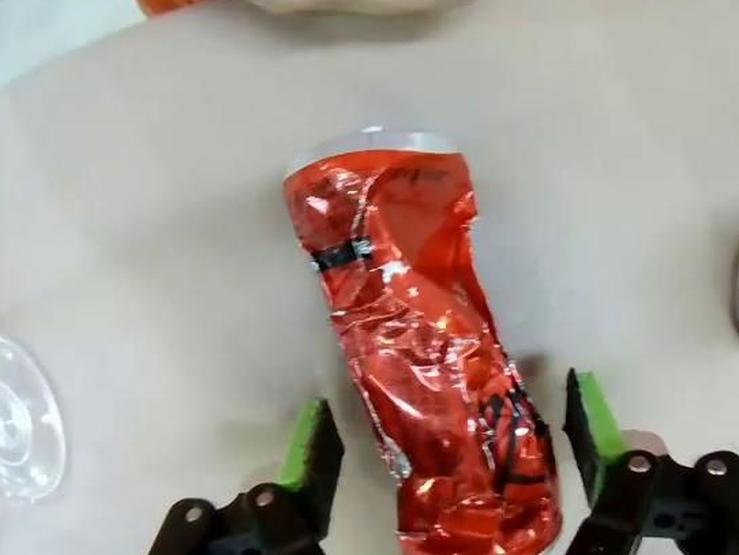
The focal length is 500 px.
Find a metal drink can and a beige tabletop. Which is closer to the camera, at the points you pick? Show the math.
Metal drink can: pixel (417, 375), depth ~ 12.6 cm
Beige tabletop: pixel (641, 145), depth ~ 17.0 cm
Compare the depths: 12.6 < 17.0
Answer: metal drink can
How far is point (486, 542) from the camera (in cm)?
12.2
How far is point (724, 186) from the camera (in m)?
0.173
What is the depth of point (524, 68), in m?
0.167
